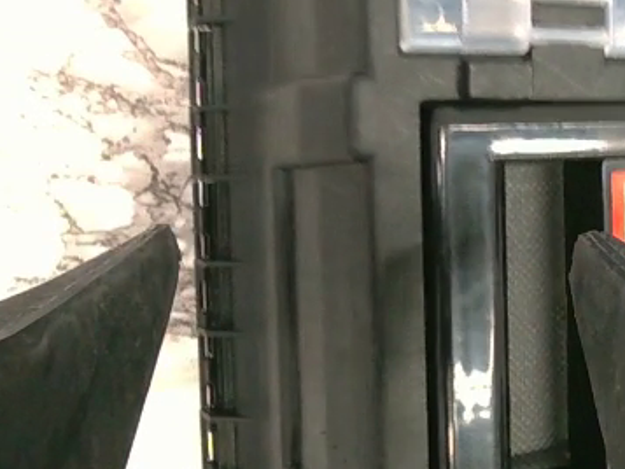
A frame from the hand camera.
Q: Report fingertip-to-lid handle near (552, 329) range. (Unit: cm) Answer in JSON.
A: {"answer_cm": 7.5}
